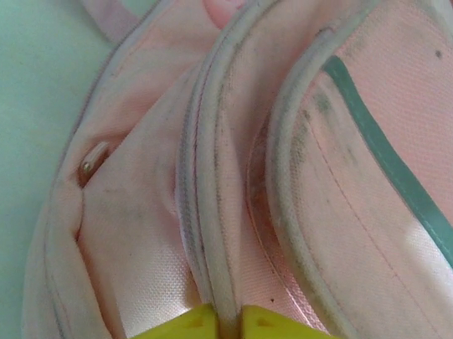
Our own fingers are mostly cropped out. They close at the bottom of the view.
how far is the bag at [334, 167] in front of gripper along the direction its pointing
0.037 m
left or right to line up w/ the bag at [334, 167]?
Right
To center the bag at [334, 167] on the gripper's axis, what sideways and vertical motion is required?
Right: 0.035 m, up: 0.033 m
